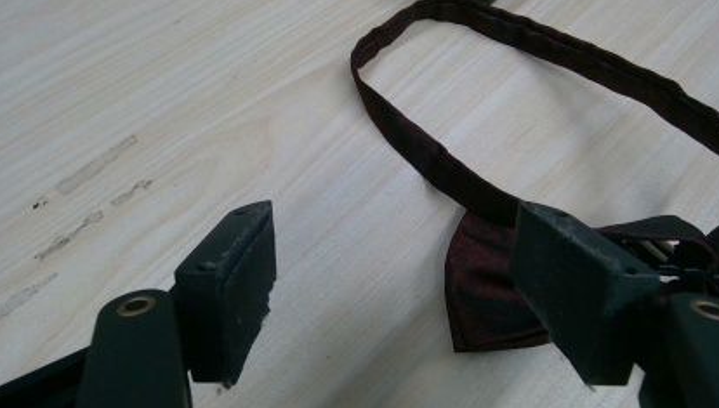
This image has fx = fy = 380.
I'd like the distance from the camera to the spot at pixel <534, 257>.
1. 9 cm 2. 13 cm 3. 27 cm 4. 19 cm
1.
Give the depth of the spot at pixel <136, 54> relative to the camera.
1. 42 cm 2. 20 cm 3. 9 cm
2.
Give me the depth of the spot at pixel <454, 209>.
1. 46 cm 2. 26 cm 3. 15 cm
3.
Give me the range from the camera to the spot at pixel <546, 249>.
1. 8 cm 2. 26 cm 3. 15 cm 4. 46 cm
1.
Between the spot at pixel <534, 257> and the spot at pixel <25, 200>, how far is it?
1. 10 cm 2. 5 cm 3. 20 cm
3.
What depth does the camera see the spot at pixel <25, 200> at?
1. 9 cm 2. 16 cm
2.
